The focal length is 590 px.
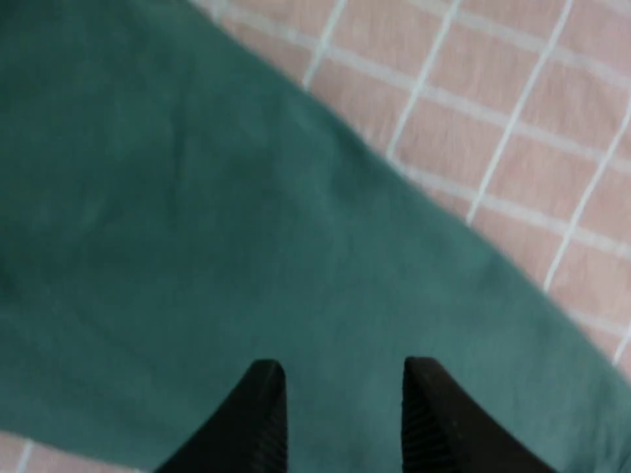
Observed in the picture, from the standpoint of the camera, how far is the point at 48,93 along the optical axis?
240 millimetres

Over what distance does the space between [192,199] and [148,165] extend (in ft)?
0.07

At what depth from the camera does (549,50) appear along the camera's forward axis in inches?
10.65

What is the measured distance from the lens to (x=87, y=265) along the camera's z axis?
24.9 centimetres

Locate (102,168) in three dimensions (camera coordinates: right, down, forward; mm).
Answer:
(-87, -28, 247)

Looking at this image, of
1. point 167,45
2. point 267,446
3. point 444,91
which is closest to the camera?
point 267,446

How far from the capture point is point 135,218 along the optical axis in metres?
0.25

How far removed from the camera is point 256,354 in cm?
26.2

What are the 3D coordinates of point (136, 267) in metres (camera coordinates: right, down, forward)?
(-0.075, 0.013, 0.252)

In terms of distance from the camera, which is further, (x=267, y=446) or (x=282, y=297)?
(x=282, y=297)

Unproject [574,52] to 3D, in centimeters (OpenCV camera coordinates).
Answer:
(11.8, -8.4, 27.2)

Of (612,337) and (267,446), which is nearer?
(267,446)

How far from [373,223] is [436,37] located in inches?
3.41

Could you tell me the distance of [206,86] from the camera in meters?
0.25

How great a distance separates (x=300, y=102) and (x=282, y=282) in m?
0.08

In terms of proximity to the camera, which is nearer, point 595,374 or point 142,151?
point 142,151

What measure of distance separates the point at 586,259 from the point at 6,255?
25.3 cm

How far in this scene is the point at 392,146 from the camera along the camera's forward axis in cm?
26.4

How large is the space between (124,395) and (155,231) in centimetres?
7.2

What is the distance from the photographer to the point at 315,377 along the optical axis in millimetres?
265

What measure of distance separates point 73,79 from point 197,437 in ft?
0.65

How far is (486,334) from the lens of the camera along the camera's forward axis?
273 millimetres

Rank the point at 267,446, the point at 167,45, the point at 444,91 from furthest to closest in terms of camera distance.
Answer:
the point at 444,91, the point at 167,45, the point at 267,446
